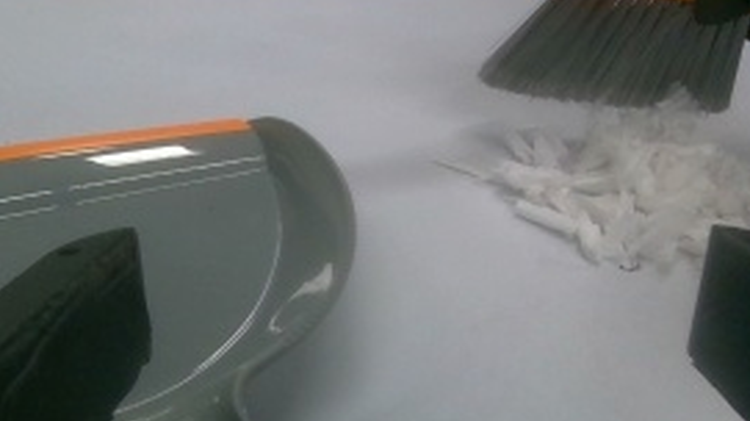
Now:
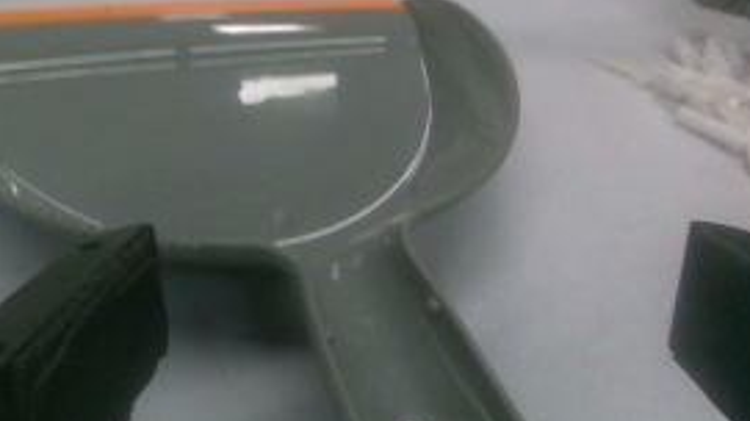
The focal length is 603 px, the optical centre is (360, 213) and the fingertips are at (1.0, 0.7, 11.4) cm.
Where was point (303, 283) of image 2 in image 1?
out of view
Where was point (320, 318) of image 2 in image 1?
out of view
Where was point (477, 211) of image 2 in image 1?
[328, 338]
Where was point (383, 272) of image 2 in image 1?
out of view
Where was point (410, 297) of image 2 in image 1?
out of view
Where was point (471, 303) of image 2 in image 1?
out of view
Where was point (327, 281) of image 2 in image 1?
out of view
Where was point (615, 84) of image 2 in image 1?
[459, 183]
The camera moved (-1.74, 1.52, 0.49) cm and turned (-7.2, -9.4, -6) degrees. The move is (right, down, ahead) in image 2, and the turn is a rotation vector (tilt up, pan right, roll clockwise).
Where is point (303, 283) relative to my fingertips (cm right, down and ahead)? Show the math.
Same point in image 1: out of view, so can't triangulate
Depth ≈ 11.9 cm
Right of the camera = (x - centre x) × depth / focal length = (303 - 360) × 11.9 / 603 = -1.1 cm
Down from the camera = (y - centre y) × depth / focal length = (283 - 213) × 11.9 / 603 = 1.4 cm
Offset = (right, down, depth) - fingertips = (-1.1, 1.4, 11.9) - (1.0, 0.7, 11.4) = (-2.1, 0.7, 0.5) cm
If I closed now, would that point be between the fingertips? maybe
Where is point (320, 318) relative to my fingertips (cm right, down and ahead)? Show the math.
Same point in image 1: out of view, so can't triangulate
Depth ≈ 11.3 cm
Right of the camera = (x - centre x) × depth / focal length = (320 - 360) × 11.3 / 603 = -0.7 cm
Down from the camera = (y - centre y) × depth / focal length = (318 - 213) × 11.3 / 603 = 2.0 cm
Offset = (right, down, depth) - fingertips = (-0.7, 2.0, 11.3) - (1.0, 0.7, 11.4) = (-1.7, 1.3, -0.1) cm
If I closed now, would that point be between the fingertips? maybe
